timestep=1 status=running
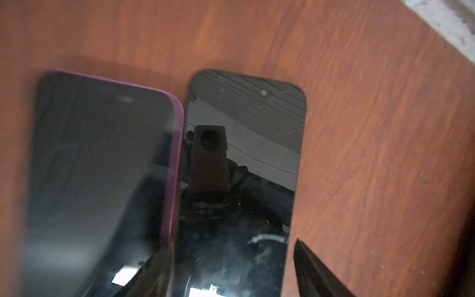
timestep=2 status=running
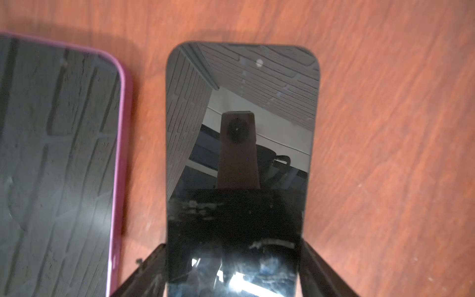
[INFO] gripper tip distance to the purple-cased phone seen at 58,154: 4.3 in.
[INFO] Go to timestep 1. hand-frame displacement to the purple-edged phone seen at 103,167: Left 3.0 in, up 1.4 in and forward 0.9 in.
